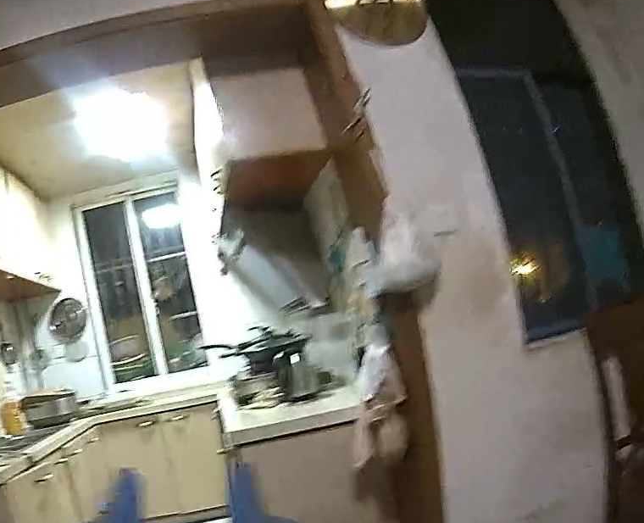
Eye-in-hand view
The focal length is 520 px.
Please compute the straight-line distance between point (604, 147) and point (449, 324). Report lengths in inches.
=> Approx. 45.7 inches.
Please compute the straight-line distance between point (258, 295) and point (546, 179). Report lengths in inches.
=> Approx. 88.7 inches.
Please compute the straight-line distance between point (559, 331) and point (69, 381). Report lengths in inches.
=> Approx. 117.6 inches.
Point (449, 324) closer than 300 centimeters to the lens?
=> Yes.
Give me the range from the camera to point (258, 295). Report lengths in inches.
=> Approx. 139.6 inches.
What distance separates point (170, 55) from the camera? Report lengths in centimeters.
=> Approx. 167.1 centimeters.
